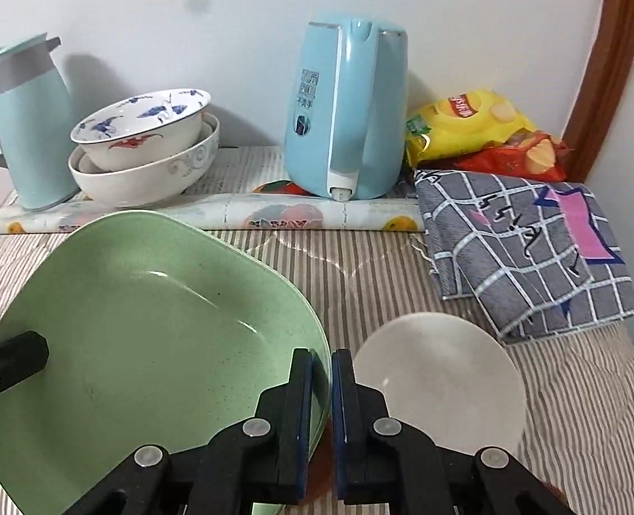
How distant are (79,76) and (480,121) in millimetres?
574

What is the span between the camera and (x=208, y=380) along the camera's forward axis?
13.1 centimetres

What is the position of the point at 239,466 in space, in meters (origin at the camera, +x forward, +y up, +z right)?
(0.061, -0.043, -0.016)

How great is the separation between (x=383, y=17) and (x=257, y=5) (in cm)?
16.5

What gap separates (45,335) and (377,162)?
338mm

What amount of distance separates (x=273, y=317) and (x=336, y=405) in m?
0.052

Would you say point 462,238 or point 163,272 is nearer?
point 163,272

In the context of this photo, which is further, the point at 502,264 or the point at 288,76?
the point at 288,76

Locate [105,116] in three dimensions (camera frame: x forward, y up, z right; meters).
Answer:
(0.379, 0.194, -0.287)

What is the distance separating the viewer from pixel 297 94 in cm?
34.5

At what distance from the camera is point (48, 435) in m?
0.102

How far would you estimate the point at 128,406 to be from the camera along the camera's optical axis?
0.403ft

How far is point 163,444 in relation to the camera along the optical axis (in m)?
0.115

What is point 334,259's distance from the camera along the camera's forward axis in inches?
13.43

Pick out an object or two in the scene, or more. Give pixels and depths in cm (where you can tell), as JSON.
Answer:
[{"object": "tilted blue kettle", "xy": [348, 113], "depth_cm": 26.9}, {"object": "folded checked cloth", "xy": [523, 254], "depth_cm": 30.8}, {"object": "white round plate", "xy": [444, 383], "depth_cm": 22.9}, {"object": "pale blue jug", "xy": [27, 124]}, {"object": "green squarish plate", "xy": [146, 338], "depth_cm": 13.8}]

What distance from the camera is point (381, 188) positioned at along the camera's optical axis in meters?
0.390

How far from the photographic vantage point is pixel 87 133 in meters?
0.346

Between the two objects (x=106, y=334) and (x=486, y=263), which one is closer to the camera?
(x=106, y=334)
